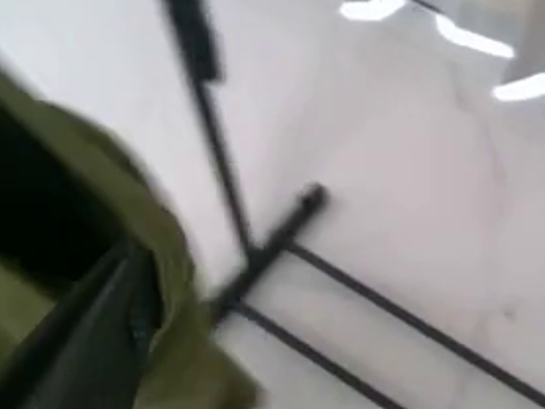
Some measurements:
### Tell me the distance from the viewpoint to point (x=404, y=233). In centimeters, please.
114.8 cm

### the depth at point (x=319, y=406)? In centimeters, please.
100.4 cm

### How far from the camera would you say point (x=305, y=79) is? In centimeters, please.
137.6 cm

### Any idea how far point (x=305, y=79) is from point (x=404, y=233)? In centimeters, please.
42.2 cm

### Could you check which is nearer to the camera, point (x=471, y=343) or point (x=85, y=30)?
point (x=471, y=343)

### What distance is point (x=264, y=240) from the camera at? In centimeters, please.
113.2 cm

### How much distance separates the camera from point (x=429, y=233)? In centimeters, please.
114.1 cm

